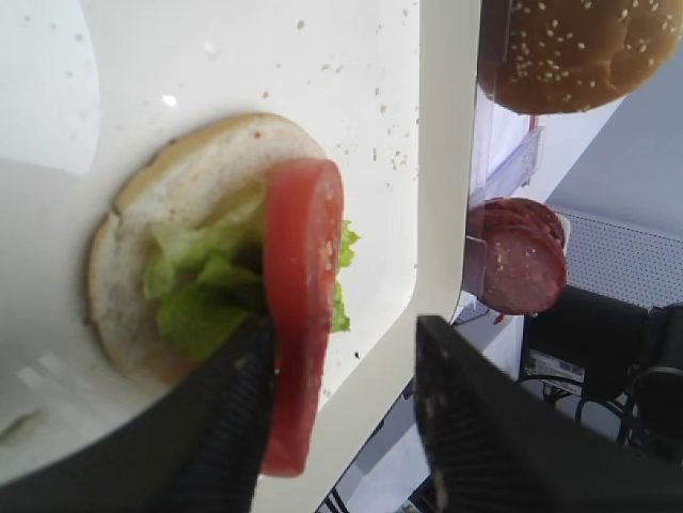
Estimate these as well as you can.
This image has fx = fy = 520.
required TCP move to reach the tomato slice at x=303, y=278: left by 1.0cm / up by 1.9cm / forward by 0.1cm
